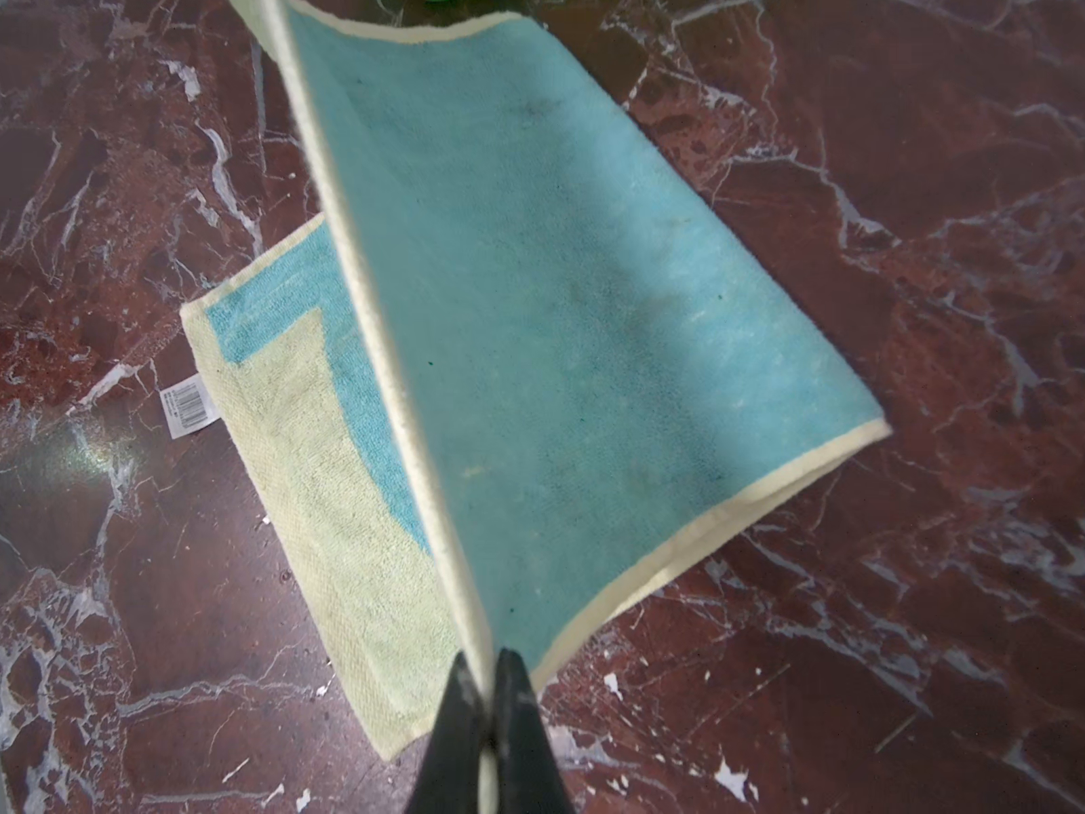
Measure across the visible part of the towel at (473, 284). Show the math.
True size ~ 25.7 cm
Endpoints: (241, 453), (656, 151)
Size in the image = sqrt((656 - 241)**2 + (453 - 151)**2) = 513 px
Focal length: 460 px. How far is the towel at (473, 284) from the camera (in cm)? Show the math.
Distance = focal length * true size / size in the image = 460 * 25.7 / 513 = 23.0 cm
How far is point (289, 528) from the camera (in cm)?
22.9
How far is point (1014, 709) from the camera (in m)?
0.159
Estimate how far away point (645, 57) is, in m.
0.251
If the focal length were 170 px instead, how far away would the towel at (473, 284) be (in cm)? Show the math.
Distance = focal length * true size / size in the image = 170 * 25.7 / 513 = 8.5 cm
